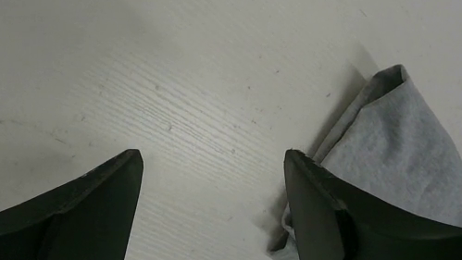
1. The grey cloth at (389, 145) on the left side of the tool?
no
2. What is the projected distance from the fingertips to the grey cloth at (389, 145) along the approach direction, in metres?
About 0.091 m, forward only.
